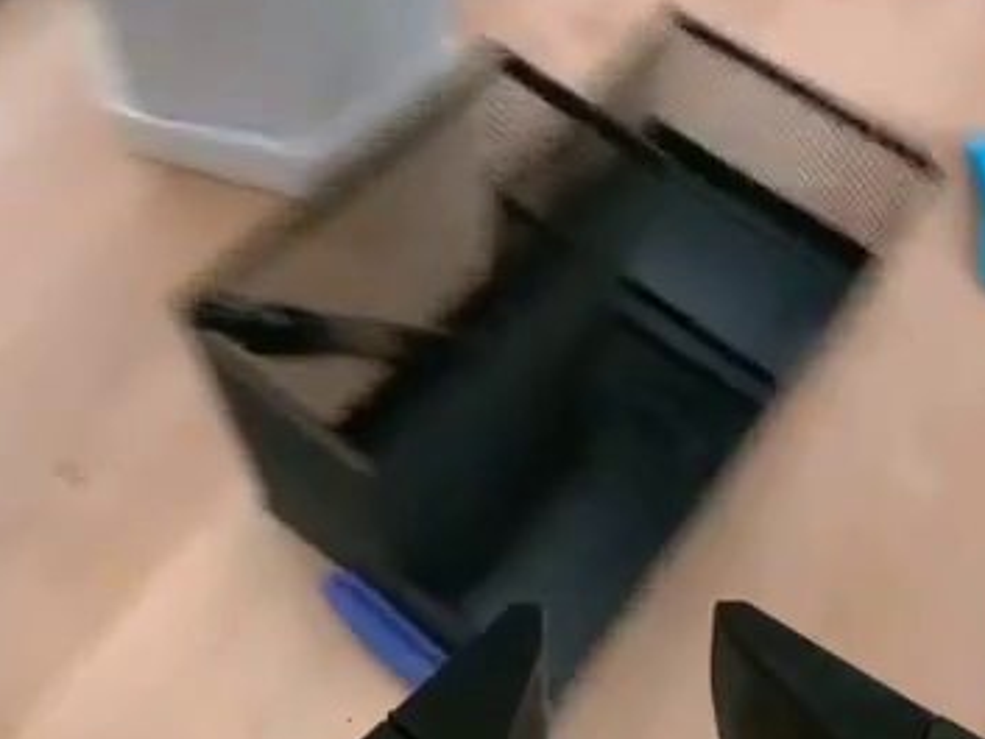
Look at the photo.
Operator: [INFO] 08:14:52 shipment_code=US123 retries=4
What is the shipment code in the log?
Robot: The shipment code is US123.
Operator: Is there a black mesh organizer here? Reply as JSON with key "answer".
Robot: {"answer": "yes"}
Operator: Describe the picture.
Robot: A blurry view from above shows a black mesh desk organizer on a light tan surface, with a grey container behind it, a blue object beside it and dark gripper jaws at the bottom edge.
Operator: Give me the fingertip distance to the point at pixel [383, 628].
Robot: 0.149 m
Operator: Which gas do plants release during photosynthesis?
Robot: Plants release oxygen during photosynthesis.
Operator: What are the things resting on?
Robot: A light tan tabletop
